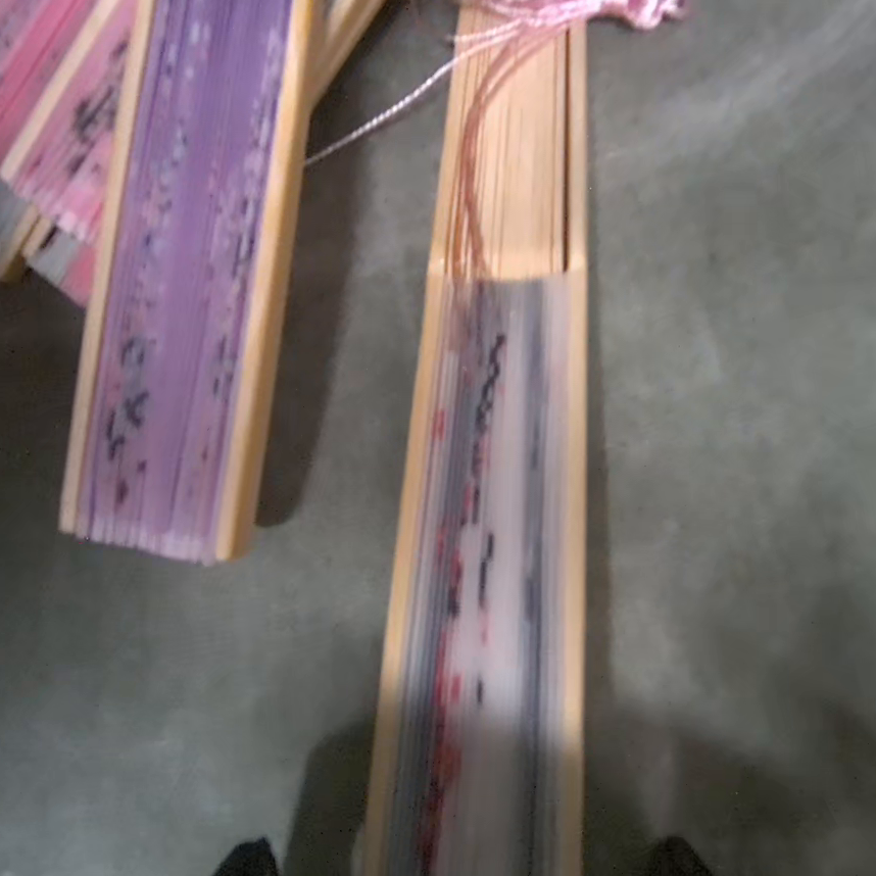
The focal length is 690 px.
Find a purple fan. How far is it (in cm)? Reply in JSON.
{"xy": [184, 250], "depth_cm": 10.1}
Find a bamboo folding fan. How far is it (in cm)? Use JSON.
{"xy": [480, 623], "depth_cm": 9.8}
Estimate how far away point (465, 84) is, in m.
0.12
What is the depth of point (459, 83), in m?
0.12
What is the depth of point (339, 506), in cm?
11.3
